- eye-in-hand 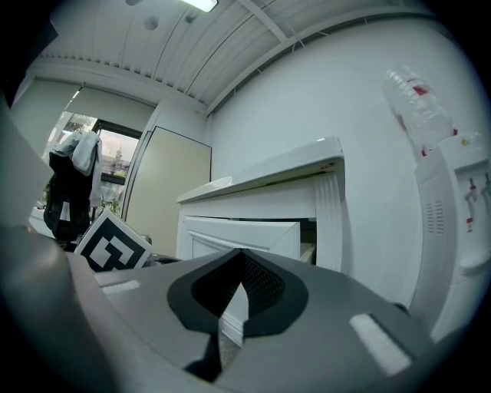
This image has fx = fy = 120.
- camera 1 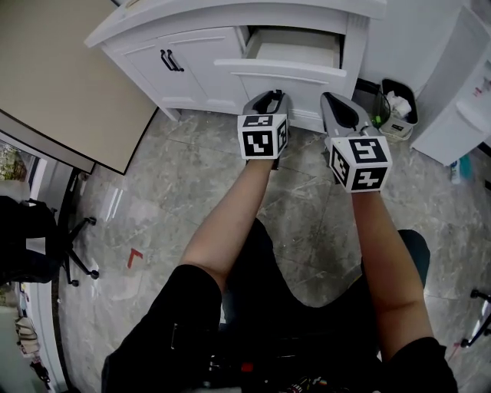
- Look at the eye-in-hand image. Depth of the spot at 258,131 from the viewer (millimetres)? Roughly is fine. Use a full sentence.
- From where the picture was taken, the spot at 258,131 is about 1058 mm away.
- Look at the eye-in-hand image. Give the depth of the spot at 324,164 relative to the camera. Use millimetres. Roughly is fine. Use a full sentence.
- Seen from the camera, the spot at 324,164 lies at a depth of 188 mm.
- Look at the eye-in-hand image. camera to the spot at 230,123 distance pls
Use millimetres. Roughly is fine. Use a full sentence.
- Relative to the camera, the spot at 230,123 sits at a depth of 1507 mm.
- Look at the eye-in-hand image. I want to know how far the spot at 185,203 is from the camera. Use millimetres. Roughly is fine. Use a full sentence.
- The spot at 185,203 lies at roughly 769 mm from the camera.
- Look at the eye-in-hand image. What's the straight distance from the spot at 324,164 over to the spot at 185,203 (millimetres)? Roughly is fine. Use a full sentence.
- The straight-line distance between the spot at 324,164 and the spot at 185,203 is 827 mm.
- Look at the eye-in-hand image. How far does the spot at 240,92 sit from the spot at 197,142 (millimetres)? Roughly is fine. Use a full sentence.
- The direct distance between the spot at 197,142 and the spot at 240,92 works out to 1094 mm.
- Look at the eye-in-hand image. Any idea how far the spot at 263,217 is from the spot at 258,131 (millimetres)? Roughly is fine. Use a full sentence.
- Between the spot at 263,217 and the spot at 258,131, the distance is 1022 mm.
